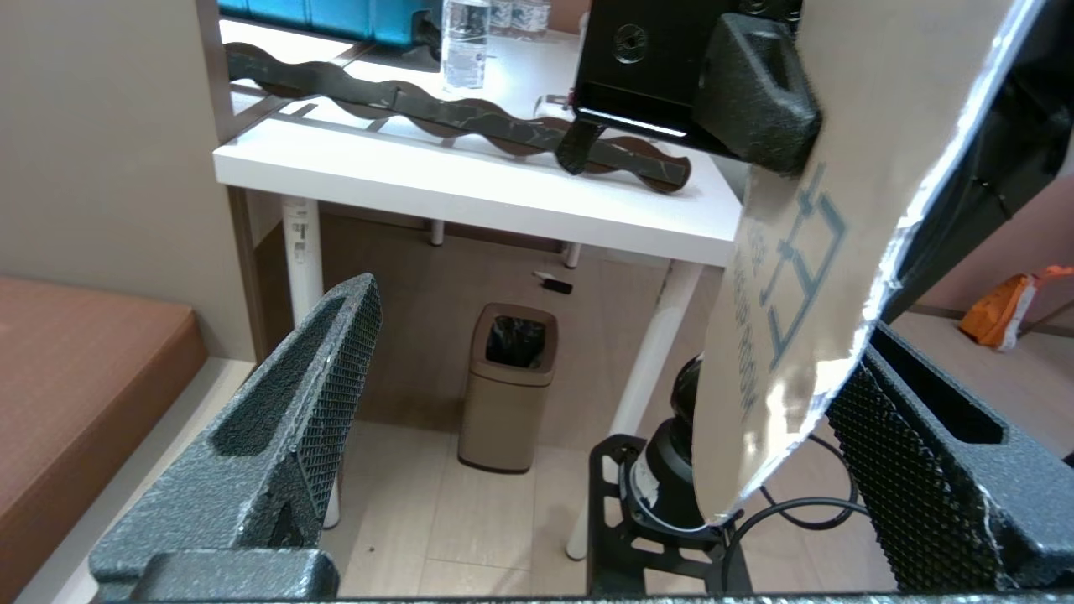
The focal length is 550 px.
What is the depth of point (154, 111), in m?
0.527
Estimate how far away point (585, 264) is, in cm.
192.0
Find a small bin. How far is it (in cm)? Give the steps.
Position in the image: (516, 332)
Opposite edges: (496, 471), (519, 306)
Span in the image = sqrt((519 - 496)^2 + (471 - 306)^2) = 167 px
Real span ≈ 34.8 cm
Depth = focal length * real span / span in the image = 550 * 34.8 / 167 = 114.6 cm
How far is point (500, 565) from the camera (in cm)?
98.9
